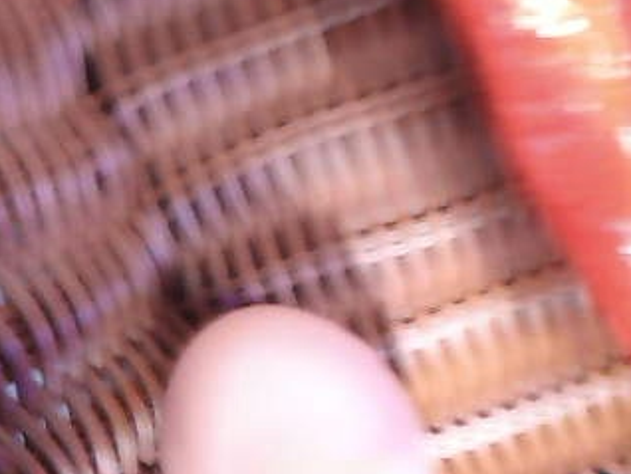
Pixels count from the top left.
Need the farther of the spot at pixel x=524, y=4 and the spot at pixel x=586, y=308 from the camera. the spot at pixel x=586, y=308
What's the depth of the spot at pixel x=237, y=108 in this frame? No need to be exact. 17 centimetres
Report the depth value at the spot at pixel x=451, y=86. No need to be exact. 17 centimetres
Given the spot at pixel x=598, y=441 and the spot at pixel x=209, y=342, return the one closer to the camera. the spot at pixel x=209, y=342
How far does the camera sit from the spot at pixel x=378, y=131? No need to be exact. 17 centimetres
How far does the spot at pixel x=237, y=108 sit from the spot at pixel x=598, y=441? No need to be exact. 10 centimetres
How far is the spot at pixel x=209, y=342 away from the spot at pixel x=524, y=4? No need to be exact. 8 centimetres
